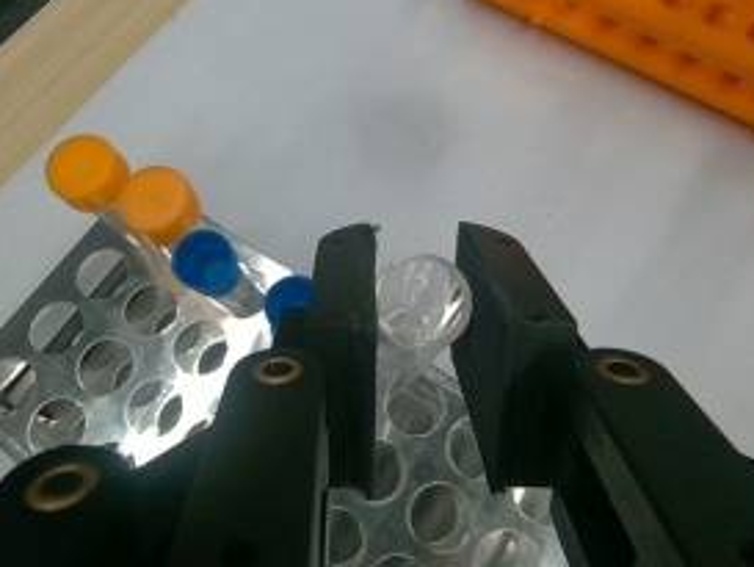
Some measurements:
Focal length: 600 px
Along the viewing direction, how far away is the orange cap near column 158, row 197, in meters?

Somewhere near 0.165 meters.

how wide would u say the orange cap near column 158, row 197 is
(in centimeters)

About 2.2 centimeters across.

